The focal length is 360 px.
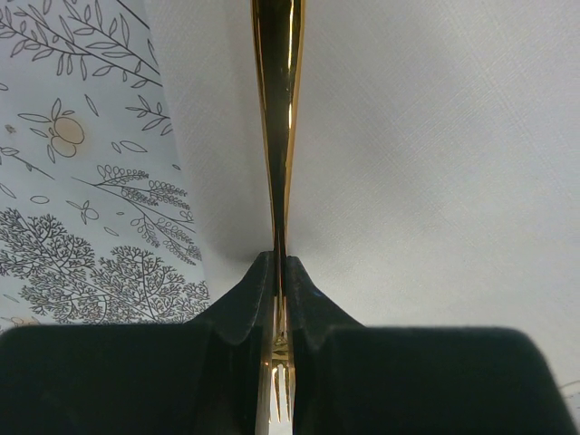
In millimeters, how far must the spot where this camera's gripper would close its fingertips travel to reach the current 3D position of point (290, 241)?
11

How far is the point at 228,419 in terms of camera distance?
57 millimetres

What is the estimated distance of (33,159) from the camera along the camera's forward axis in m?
0.13

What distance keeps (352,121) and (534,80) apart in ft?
0.18

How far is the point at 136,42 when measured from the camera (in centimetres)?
10.5

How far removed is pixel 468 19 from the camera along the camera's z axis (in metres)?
0.10

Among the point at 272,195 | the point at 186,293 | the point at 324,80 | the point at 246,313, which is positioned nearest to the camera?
the point at 246,313

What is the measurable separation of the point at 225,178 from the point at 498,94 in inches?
3.78

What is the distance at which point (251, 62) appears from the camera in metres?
0.11

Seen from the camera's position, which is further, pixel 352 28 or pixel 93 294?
pixel 93 294

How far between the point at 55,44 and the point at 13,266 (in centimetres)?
11.3

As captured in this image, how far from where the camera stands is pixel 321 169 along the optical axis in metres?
0.13

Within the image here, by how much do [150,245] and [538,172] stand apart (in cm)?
15.7

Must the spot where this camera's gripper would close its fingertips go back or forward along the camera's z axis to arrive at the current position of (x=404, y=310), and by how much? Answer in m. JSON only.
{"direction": "forward", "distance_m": 0.029}

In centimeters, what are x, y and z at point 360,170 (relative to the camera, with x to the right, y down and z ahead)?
(2.8, -1.8, 13.0)

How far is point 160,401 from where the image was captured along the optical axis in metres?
0.03

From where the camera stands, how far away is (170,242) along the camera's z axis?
154 millimetres

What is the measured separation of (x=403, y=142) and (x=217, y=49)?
0.07 m

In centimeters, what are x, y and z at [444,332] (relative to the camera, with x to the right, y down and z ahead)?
(1.5, 1.1, 3.3)

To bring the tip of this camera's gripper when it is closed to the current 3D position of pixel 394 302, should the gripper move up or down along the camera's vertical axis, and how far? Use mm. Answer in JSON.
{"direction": "down", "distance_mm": 22}

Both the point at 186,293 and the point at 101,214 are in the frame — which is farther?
the point at 186,293

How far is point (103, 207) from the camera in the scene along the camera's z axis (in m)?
0.14

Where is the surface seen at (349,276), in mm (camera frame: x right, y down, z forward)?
(31, 26, 164)

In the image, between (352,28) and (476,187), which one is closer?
(352,28)

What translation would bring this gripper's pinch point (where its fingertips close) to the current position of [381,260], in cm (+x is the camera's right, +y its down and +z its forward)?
(4.5, 0.0, 0.8)

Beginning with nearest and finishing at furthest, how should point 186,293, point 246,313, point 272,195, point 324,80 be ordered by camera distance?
point 246,313 → point 324,80 → point 272,195 → point 186,293

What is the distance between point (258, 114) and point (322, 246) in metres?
0.06
